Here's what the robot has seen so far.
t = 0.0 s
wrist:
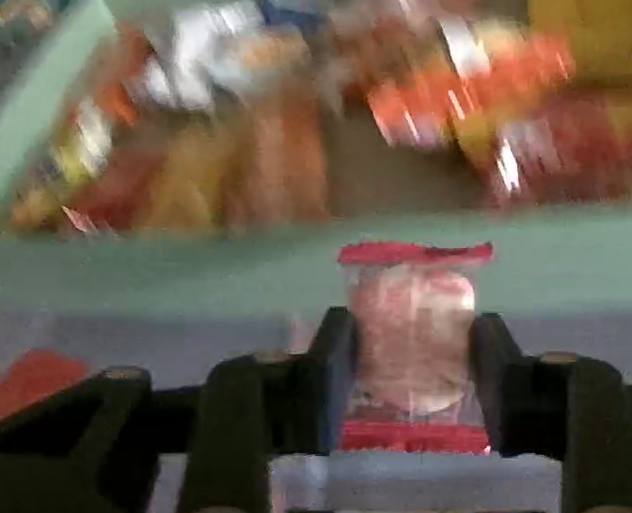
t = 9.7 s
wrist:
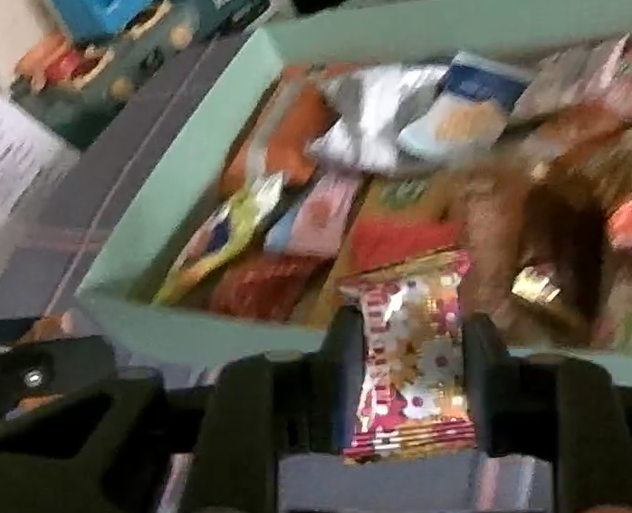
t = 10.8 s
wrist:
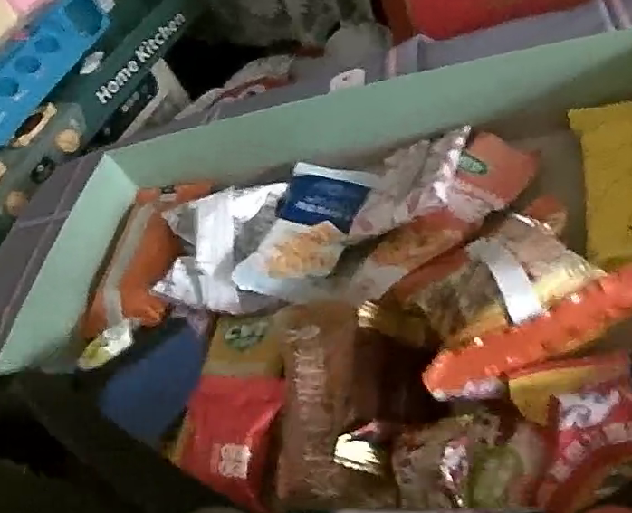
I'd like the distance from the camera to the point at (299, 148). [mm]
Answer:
403 millimetres
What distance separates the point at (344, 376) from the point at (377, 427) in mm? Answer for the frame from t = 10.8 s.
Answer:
30 millimetres
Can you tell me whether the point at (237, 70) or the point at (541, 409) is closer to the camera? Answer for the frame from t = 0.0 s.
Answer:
The point at (541, 409)
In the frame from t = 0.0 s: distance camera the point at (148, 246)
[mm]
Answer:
265 millimetres
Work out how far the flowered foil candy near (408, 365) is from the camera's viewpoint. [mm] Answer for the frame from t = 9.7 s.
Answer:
141 millimetres
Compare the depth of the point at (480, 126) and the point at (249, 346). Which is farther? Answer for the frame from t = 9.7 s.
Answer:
The point at (480, 126)
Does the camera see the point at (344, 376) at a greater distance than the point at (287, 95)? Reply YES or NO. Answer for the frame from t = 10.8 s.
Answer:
NO
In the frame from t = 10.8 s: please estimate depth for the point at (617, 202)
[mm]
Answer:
272 millimetres
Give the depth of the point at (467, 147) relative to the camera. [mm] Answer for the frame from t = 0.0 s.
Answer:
262 millimetres
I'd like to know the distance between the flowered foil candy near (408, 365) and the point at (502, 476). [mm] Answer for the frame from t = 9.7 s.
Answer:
138 millimetres
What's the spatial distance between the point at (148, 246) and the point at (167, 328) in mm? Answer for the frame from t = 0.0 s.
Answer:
58 millimetres
